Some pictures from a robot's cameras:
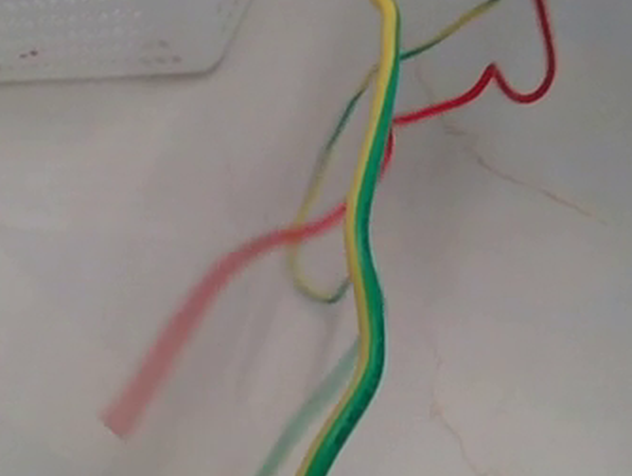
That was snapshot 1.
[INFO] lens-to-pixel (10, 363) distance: 34.6 cm
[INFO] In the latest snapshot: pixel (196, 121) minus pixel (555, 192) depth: 9.8 cm
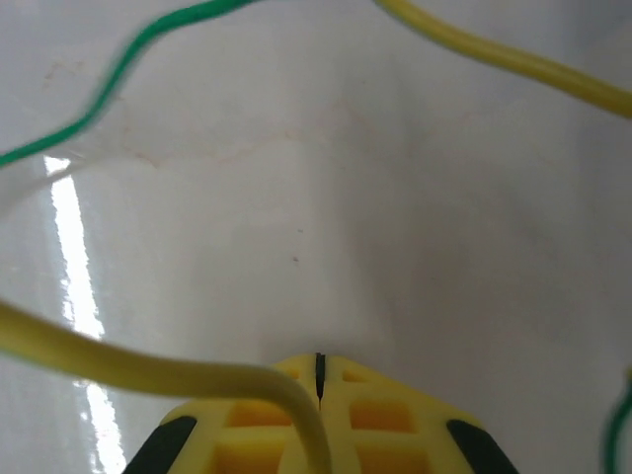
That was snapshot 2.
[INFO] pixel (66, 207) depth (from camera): 9.7 cm
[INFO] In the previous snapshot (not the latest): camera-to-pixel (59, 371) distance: 33.5 cm
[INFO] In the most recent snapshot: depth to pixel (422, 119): 11.5 cm
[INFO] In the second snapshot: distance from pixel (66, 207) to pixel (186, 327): 4.3 cm
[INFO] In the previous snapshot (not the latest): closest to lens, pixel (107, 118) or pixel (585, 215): Pixel (585, 215)
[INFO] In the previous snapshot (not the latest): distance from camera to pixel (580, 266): 29.1 cm
